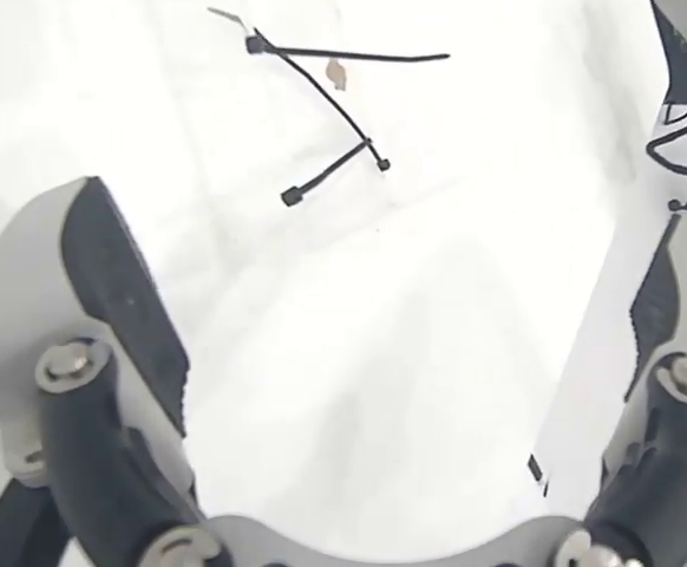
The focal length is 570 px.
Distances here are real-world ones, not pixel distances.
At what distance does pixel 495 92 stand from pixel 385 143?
116mm

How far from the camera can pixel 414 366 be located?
0.882 ft

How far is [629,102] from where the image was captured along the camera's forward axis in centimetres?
51.6

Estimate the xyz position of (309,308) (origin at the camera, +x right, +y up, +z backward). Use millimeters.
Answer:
(-12, -9, -222)

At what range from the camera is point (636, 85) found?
1.762ft

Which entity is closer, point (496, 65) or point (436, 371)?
point (436, 371)

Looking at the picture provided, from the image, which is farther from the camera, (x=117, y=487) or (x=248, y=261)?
(x=248, y=261)

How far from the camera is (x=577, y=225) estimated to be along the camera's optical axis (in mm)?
409

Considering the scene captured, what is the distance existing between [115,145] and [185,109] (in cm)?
2.8

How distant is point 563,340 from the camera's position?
38.2cm

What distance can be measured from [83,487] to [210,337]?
116 mm

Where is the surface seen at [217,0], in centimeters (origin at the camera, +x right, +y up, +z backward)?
(-4.5, 10.0, -19.0)

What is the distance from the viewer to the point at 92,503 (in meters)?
0.07

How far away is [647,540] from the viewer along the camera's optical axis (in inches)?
2.64

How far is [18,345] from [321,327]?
0.474 ft

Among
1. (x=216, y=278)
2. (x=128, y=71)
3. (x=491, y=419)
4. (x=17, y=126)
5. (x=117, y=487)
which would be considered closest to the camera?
(x=117, y=487)

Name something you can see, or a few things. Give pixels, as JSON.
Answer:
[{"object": "zip ties", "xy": [324, 92]}]

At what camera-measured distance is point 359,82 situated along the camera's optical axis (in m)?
0.24
